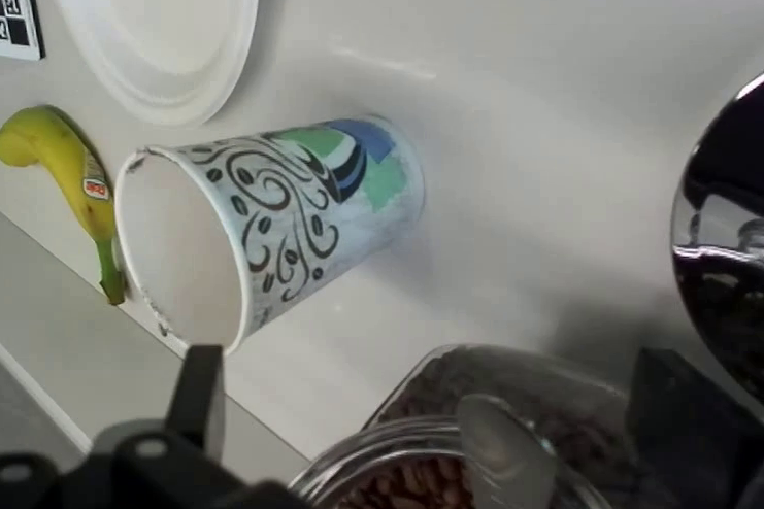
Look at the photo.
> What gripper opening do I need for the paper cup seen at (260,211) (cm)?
7.0 cm
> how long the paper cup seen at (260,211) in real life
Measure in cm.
12.7 cm
